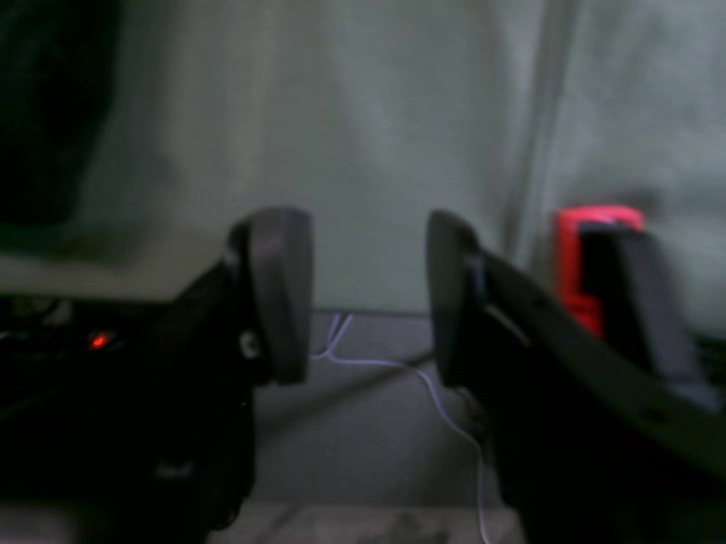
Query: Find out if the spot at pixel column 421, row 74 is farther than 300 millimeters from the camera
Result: no
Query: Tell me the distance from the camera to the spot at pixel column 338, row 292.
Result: In this image, the depth of the spot at pixel column 338, row 292 is roughly 155 millimeters.
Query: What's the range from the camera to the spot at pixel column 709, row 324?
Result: The distance from the camera to the spot at pixel column 709, row 324 is 165 millimeters.
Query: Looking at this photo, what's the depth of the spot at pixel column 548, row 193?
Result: The range from the camera to the spot at pixel column 548, row 193 is 162 millimeters.
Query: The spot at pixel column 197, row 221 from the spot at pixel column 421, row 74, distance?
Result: Straight-line distance, the spot at pixel column 197, row 221 to the spot at pixel column 421, row 74: 101 millimeters.
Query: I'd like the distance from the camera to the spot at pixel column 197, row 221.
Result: The spot at pixel column 197, row 221 sits 153 millimeters from the camera.
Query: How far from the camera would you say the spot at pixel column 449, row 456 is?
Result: Measured from the camera, the spot at pixel column 449, row 456 is 982 millimeters away.
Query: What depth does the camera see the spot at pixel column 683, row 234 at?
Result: The spot at pixel column 683, row 234 lies at roughly 164 millimeters from the camera.
